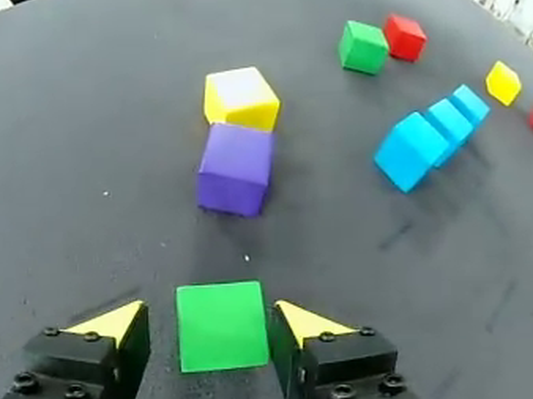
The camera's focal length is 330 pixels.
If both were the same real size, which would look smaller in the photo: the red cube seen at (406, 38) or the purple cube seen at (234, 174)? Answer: the red cube
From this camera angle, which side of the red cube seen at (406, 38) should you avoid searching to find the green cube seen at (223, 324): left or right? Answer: right
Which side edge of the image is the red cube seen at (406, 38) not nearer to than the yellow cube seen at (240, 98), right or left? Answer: left
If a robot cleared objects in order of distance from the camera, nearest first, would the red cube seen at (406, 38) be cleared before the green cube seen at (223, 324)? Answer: no
